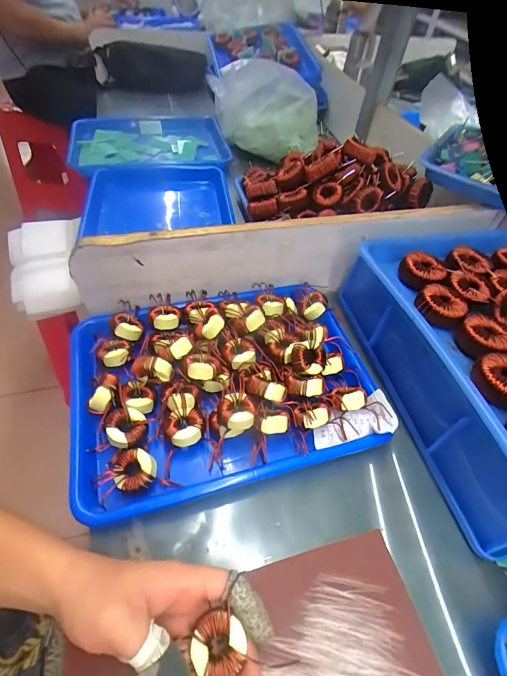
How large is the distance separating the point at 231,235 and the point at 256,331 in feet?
0.39

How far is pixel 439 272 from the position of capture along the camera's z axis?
1.318ft

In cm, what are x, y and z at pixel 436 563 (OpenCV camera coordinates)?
(17.2, 21.1, 33.6)

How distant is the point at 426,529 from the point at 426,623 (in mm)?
80

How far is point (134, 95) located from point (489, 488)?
1.07 m

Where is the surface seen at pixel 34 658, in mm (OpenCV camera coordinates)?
(-201, 295, 328)

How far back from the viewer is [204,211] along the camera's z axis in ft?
2.13

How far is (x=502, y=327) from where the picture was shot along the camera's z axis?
0.36m

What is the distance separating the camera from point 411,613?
0.985ft

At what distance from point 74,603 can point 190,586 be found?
0.08 meters

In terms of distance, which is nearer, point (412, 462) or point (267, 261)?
point (412, 462)

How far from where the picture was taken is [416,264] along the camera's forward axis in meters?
0.41

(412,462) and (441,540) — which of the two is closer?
(441,540)

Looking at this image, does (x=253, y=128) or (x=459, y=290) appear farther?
(x=253, y=128)

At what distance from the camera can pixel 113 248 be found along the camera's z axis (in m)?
0.40

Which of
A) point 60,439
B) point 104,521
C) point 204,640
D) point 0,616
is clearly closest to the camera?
point 204,640

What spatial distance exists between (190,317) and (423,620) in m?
0.37

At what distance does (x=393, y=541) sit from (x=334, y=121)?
0.91 metres

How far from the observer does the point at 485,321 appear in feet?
1.18

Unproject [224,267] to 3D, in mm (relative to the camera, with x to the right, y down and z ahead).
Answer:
(-38, -91, 460)

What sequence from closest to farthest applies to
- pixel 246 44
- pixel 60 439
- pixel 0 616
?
pixel 0 616
pixel 246 44
pixel 60 439

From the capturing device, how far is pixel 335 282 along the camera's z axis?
0.53m

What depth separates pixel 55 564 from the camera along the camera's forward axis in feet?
0.87
